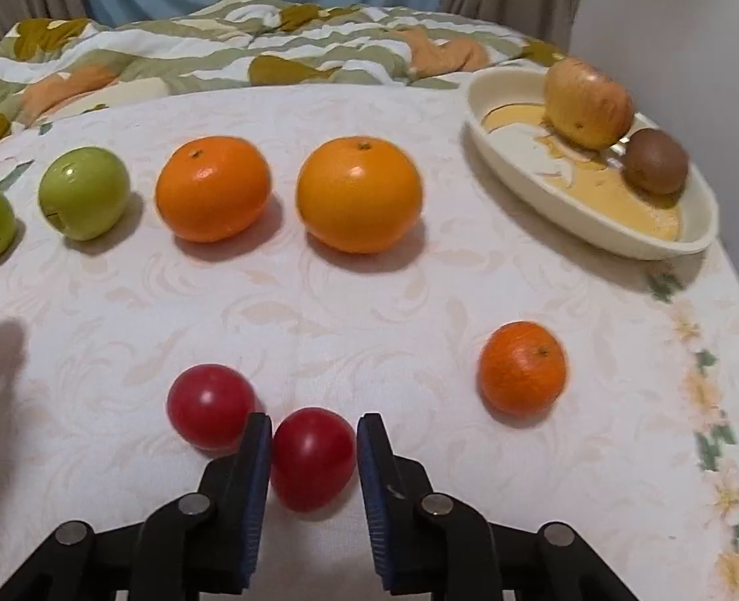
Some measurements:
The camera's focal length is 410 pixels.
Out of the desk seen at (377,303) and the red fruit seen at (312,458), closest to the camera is the red fruit.
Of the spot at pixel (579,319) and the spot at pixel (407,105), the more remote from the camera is the spot at pixel (407,105).
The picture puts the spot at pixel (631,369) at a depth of 17 centimetres.
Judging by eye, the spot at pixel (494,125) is 27 centimetres from the camera.
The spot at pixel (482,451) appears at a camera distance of 14 centimetres.
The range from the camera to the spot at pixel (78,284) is 18 centimetres.
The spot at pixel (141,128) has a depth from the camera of 26 centimetres.
